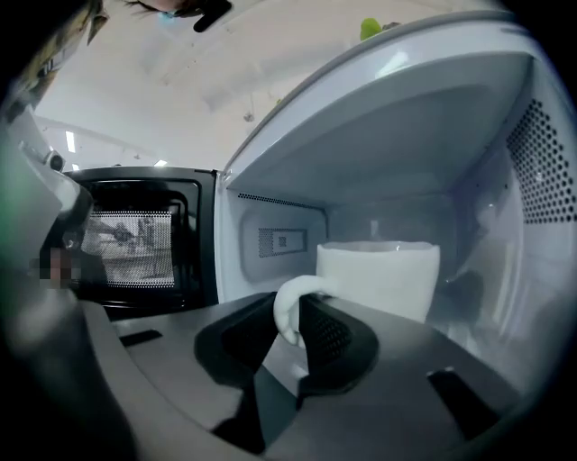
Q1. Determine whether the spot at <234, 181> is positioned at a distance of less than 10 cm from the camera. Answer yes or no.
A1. No.

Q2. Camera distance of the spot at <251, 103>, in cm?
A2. 215.9 cm.

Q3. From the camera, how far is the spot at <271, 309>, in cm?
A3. 9.3 cm.

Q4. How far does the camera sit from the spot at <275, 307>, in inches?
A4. 3.7 in.

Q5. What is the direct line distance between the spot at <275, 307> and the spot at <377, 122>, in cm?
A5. 14.5 cm.

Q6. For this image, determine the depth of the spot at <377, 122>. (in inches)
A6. 2.5 in.

